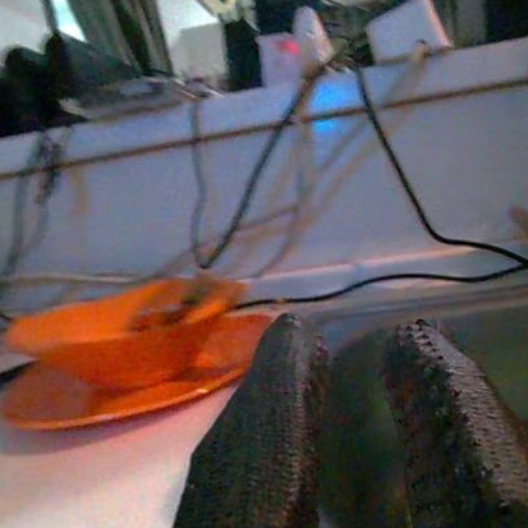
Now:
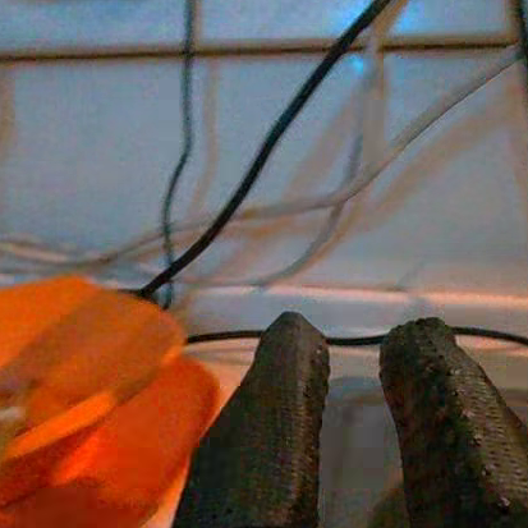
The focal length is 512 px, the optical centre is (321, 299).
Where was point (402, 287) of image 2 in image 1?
[345, 260]
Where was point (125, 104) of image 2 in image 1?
[161, 176]
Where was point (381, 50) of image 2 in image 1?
[304, 122]
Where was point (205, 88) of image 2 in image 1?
[207, 159]
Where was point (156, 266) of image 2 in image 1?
[191, 272]
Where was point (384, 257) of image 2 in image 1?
[329, 241]
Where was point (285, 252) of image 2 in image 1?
[269, 249]
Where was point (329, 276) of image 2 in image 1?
[299, 260]
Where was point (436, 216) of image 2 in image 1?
[354, 210]
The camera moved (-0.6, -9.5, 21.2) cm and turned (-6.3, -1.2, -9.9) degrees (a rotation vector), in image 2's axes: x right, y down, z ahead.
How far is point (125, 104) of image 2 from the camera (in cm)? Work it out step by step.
Match in image 1: (161, 176)
Lens distortion: small
With the camera's turn undone = (161, 176) rotated by (6.3, 1.2, 9.9) degrees = (196, 90)
Parallax in x = 196 - 125 = 71 px
Pixels from centre = 196 - 321 = -125 px
Depth = (focal length · move right - pixels from centre · move ahead) / parallax = (512 · (-0.6) - (-125) · 21.2) / 71 = (-307.2 - (-2650)) / 71 = 2342.8 / 71 = 33.0 cm
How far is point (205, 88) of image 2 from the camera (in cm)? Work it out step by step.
Match in image 1: (207, 159)
Lens distortion: small
With the camera's turn undone = (207, 159) rotated by (6.3, 1.2, 9.9) degrees = (246, 80)
Parallax in x = 246 - 205 = 41 px
Pixels from centre = 246 - 321 = -75 px
Depth = (focal length · move right - pixels from centre · move ahead) / parallax = (512 · (-0.6) - (-75) · 21.2) / 41 = (-307.2 - (-1590)) / 41 = 1282.8 / 41 = 31.3 cm
